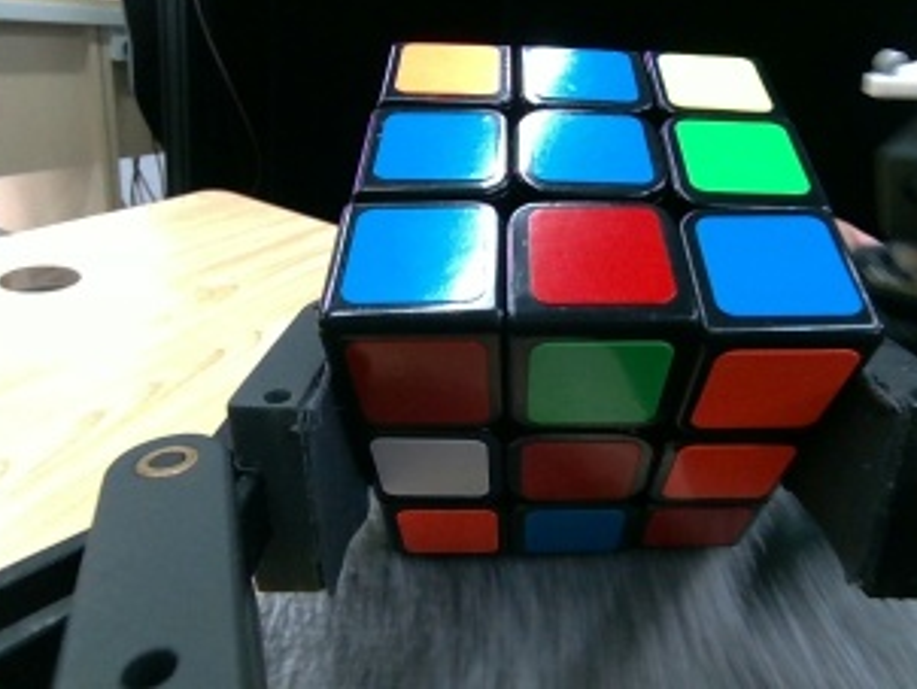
[INFO] the colour cube at (602,329) measured width: 6.3 cm.
[INFO] the colour cube at (602,329) depth (from camera): 7.4 cm.
